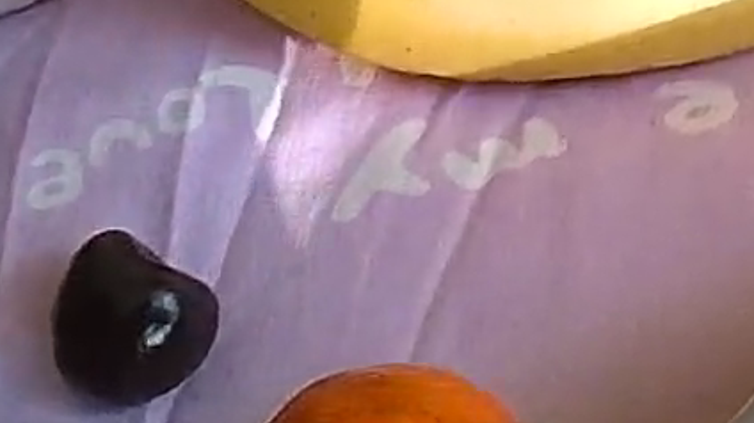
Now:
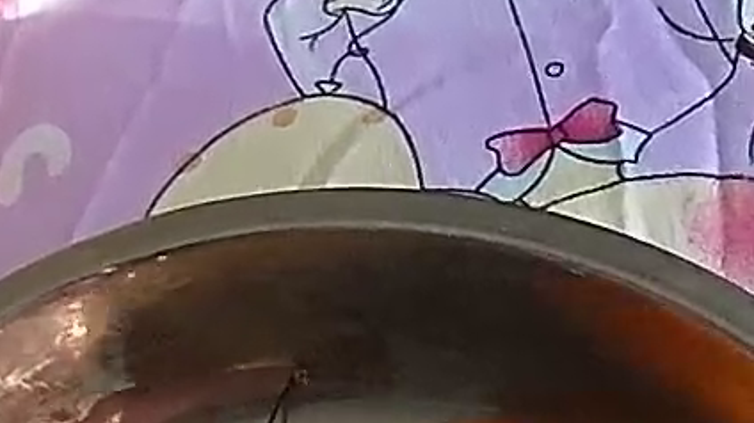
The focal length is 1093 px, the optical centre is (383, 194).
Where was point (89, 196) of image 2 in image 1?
out of view
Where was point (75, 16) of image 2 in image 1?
out of view
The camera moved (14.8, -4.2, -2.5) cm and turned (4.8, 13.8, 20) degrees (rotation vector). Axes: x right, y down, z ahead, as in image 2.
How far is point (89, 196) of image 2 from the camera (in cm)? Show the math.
In image 1: out of view, so can't triangulate
Estimated depth ~ 23.2 cm
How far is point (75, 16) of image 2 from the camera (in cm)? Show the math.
In image 1: out of view, so can't triangulate
Estimated depth ~ 26.8 cm
